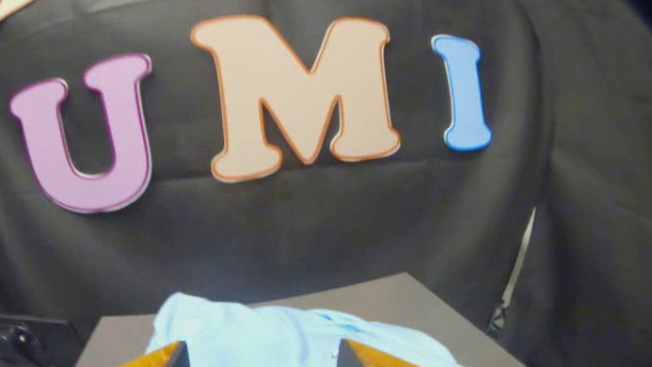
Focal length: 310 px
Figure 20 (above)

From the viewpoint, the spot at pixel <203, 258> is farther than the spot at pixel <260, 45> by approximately 3in.
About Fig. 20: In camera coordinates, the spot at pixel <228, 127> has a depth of 17in.
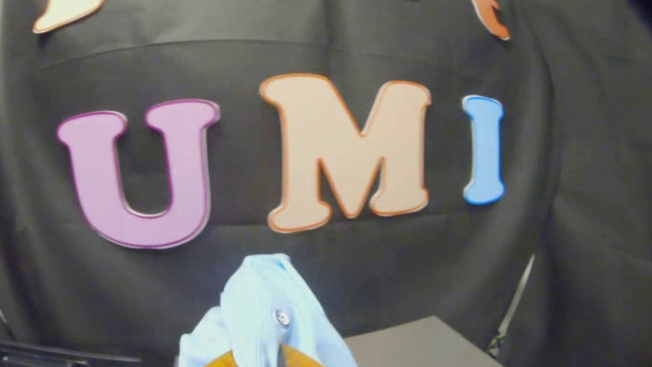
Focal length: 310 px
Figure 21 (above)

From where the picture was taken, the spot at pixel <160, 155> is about 18in away.
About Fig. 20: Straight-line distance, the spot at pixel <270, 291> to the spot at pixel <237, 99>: 16in.
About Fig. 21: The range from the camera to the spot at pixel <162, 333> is 20in.
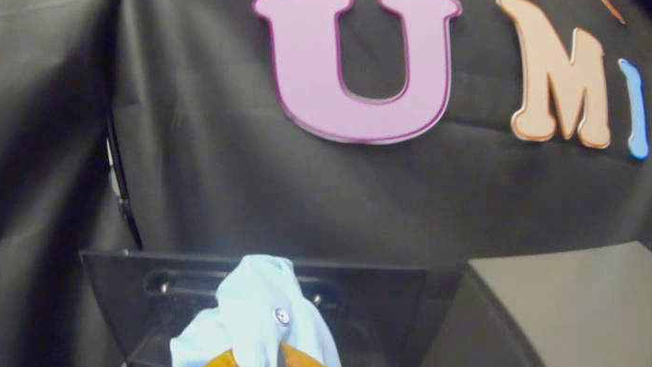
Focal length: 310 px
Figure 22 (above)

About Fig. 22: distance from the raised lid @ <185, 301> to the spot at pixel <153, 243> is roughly 9in
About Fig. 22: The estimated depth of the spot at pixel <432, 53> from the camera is 16in.
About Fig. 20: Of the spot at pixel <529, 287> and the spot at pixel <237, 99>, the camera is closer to the spot at pixel <237, 99>.
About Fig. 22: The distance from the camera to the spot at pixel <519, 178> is 19in.
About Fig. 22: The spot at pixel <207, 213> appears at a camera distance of 20in.
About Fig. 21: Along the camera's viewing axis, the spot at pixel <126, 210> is 18in out.
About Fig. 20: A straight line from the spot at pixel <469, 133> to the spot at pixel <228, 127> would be 19in long.
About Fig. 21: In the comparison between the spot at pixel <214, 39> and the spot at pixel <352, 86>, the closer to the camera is the spot at pixel <214, 39>.
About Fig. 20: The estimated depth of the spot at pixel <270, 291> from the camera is 22in.
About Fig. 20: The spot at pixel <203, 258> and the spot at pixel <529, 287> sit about 36in from each other.
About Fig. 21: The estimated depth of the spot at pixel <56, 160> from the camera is 16in.
